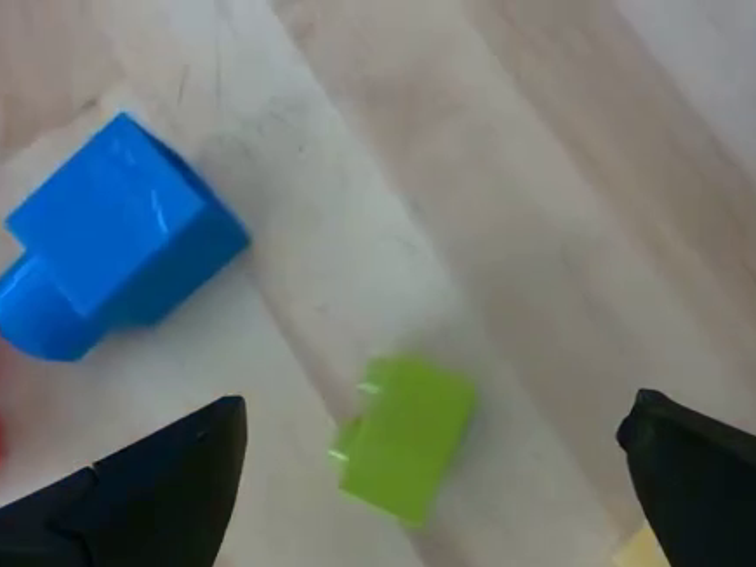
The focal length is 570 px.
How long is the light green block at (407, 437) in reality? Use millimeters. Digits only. 36
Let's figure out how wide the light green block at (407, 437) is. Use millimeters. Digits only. 24
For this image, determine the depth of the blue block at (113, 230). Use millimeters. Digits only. 123
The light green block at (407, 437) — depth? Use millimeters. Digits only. 132
